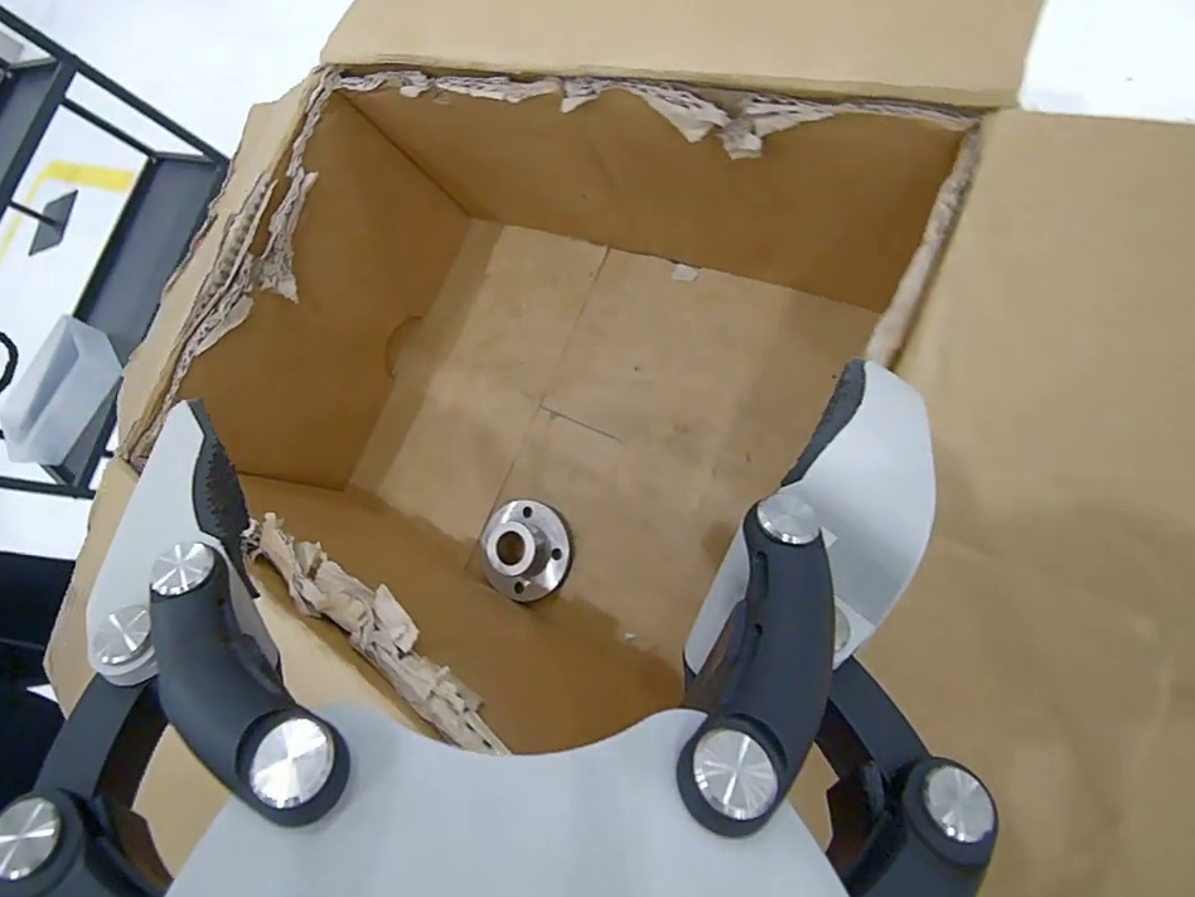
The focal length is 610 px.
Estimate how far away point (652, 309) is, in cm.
35.3
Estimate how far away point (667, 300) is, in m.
0.350
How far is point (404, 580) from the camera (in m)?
0.303
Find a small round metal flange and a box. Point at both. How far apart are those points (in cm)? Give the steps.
Small round metal flange: pixel (526, 551), depth ≈ 33.2 cm
Box: pixel (646, 212), depth ≈ 30.7 cm
Difference in the image plane ≈ 19.1 cm
Depth difference = 33.2 − 30.7 = 2.5 cm
Total distance = √(difference in the image plane² + depth difference²) = √(19.1² + 2.5²) = 19.3 cm
